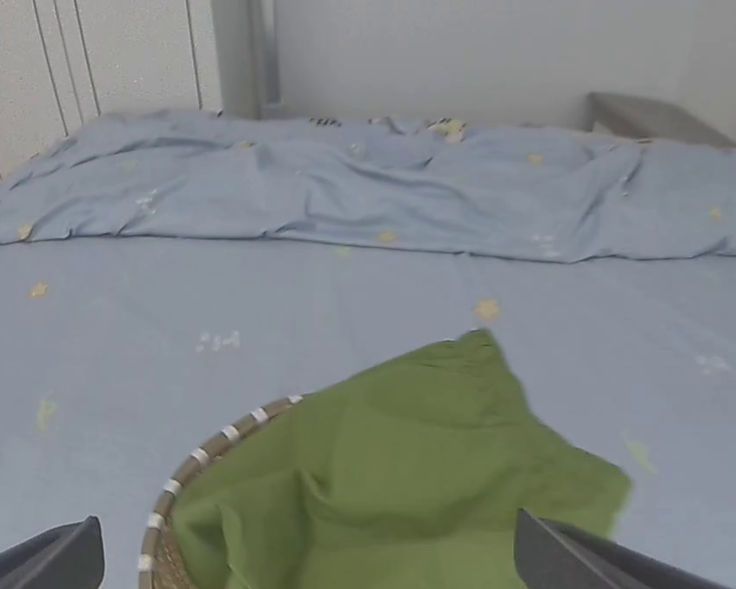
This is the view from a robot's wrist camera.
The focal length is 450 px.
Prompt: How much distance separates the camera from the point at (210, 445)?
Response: The point at (210, 445) sits about 12 in away.

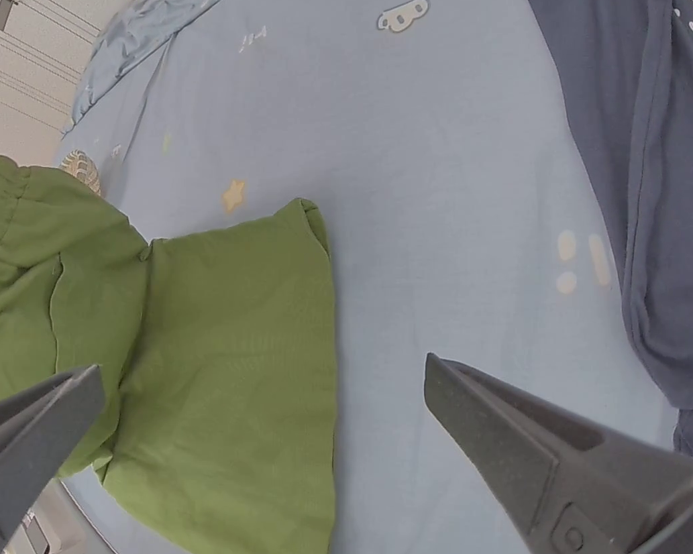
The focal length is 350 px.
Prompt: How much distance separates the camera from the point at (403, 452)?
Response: The point at (403, 452) sits about 8 in away.

